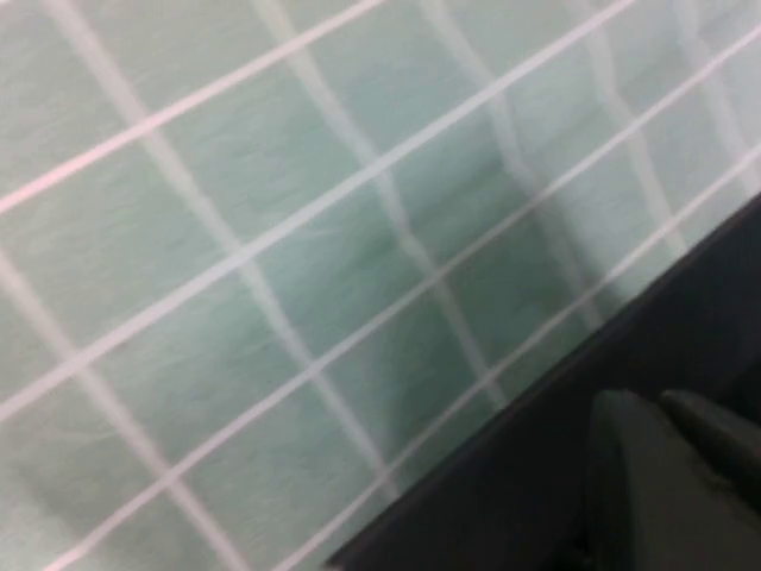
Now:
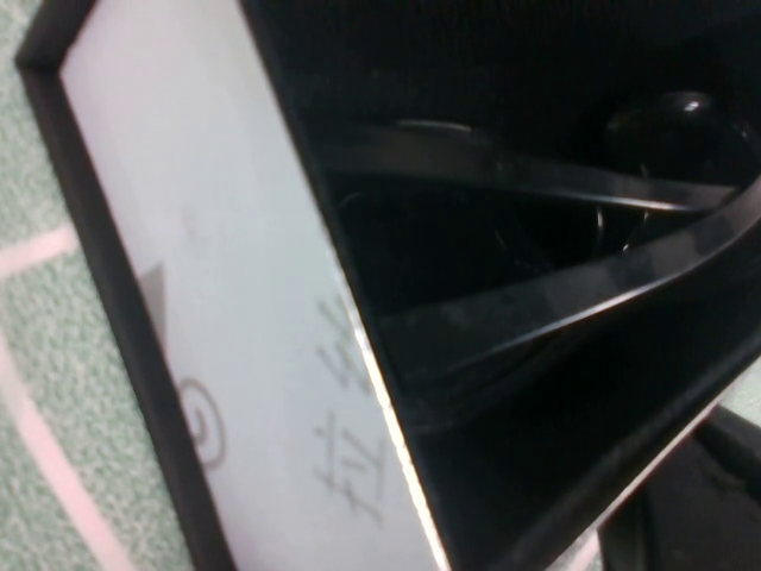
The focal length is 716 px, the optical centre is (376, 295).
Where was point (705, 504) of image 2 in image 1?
on the gripper
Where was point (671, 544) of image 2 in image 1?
on the gripper
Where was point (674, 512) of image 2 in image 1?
on the gripper
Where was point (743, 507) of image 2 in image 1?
on the gripper
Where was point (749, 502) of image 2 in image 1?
on the gripper
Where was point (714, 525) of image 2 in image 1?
on the gripper
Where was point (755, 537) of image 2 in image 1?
on the gripper
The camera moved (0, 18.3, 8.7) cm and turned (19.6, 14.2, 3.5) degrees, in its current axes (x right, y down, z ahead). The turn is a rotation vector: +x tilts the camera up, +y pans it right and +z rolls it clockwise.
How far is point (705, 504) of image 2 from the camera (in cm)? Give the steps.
Same point in image 1: it moves with the camera, so can't triangulate
Depth by eye ≈ 7.6 cm
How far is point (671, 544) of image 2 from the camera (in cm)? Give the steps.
Same point in image 1: it moves with the camera, so can't triangulate
Depth by eye ≈ 6.9 cm
